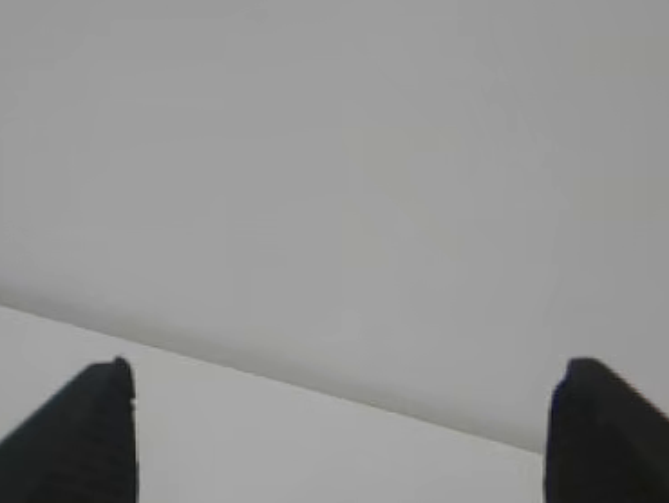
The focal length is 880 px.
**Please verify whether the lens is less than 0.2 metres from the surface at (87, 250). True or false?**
false

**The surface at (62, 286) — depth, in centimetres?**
About 55.9 centimetres.

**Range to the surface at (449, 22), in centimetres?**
That's 40.1 centimetres.

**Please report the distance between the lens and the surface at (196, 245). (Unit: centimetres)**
51.3 centimetres.

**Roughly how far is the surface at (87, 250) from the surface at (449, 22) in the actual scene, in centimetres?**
It comes to 26.3 centimetres.

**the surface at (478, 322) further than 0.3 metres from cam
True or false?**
true

